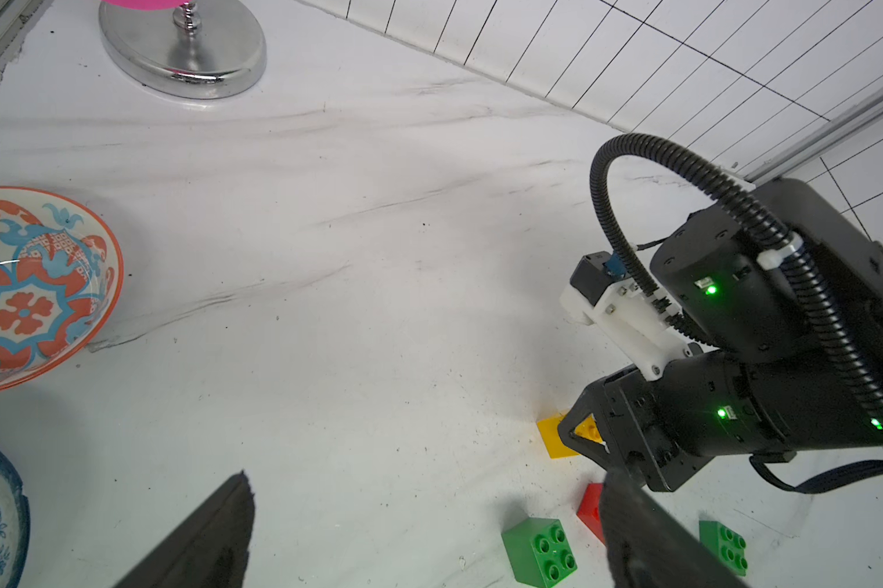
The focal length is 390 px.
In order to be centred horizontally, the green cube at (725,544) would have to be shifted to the left.
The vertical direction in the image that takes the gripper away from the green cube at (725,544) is up.
